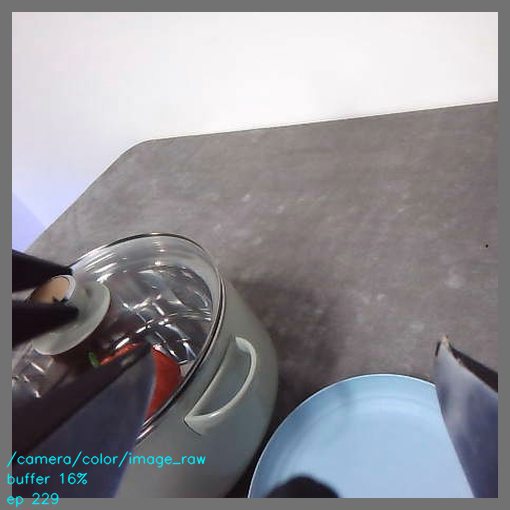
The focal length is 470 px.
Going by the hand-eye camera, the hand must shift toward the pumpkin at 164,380 down.
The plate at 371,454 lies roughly 29.4 cm from the fingertips.
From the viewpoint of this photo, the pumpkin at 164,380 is 40.8 cm away.
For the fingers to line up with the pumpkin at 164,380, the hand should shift 11.2 cm left.
